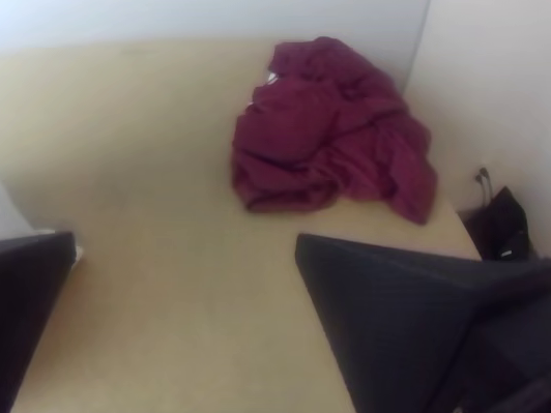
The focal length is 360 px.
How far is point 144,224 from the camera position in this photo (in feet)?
0.845

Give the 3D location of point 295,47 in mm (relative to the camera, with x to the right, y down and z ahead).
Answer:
(34, -205, 434)

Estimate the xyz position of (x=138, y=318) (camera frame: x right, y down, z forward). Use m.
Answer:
(-0.084, 0.075, 0.210)

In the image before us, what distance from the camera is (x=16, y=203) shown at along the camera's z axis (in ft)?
0.789

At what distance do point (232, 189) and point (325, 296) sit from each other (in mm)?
206

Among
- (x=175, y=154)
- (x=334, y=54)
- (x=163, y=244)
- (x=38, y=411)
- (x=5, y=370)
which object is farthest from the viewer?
(x=334, y=54)

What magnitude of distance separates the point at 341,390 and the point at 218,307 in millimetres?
100

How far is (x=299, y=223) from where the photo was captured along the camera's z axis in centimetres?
28.5

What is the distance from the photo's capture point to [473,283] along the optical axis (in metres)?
0.054

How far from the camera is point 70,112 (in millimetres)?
327

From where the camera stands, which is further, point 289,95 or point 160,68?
point 160,68

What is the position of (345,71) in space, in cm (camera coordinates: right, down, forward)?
(8.4, -14.7, 37.8)

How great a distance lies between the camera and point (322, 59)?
0.388 m

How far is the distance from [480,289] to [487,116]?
117.3 centimetres

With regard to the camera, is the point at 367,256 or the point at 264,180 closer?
the point at 367,256

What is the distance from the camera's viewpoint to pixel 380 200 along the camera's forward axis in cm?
30.5

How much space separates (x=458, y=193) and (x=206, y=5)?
115.5cm

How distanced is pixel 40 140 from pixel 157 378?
25.8cm

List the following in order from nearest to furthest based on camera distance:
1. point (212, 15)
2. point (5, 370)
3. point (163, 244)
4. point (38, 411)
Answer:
point (5, 370) < point (38, 411) < point (163, 244) < point (212, 15)

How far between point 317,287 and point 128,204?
8.25 inches

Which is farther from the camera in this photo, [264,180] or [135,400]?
[264,180]

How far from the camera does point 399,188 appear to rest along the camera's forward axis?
30.2 cm

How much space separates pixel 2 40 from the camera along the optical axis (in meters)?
0.454
